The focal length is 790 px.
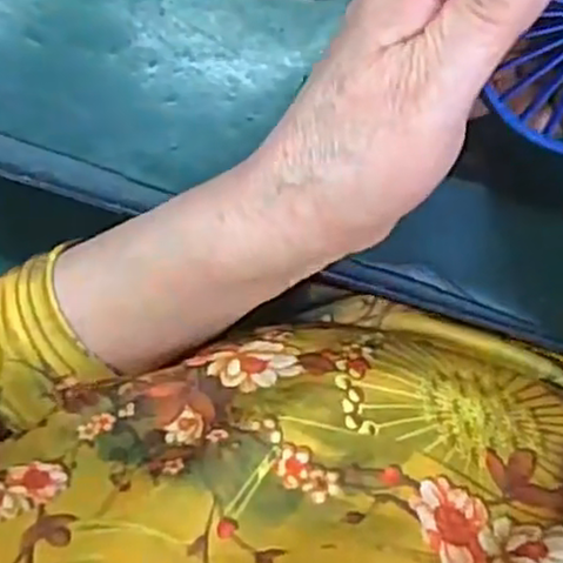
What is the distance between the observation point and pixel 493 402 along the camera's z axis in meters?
0.268

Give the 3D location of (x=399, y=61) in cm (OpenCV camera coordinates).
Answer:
(3.1, -5.8, 20.3)

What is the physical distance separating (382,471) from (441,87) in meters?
0.110

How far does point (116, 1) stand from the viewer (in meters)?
0.309

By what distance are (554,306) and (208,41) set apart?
175 mm

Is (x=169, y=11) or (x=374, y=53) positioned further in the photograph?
(x=169, y=11)

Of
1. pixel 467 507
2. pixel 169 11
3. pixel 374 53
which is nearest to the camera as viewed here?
pixel 374 53

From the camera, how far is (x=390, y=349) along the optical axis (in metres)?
0.275

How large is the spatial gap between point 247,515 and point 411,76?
4.83 inches

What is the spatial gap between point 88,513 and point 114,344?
0.241 ft

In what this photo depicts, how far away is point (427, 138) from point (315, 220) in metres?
0.039

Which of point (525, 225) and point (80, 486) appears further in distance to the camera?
point (525, 225)

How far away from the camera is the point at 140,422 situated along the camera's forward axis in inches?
9.31

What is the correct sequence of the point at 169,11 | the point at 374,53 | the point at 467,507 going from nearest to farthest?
the point at 374,53
the point at 467,507
the point at 169,11

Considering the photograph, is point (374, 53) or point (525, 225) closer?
point (374, 53)

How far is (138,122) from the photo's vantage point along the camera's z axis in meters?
0.315

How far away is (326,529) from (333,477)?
1.7cm

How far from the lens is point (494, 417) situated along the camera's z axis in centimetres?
26.3

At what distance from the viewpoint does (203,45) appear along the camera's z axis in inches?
12.23

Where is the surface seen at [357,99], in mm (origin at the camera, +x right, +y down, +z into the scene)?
(20, -49, 206)

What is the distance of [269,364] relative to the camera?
0.262 meters

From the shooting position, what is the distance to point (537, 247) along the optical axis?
12.52 inches

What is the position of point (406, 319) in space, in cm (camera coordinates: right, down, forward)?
(5.1, 1.4, 33.4)
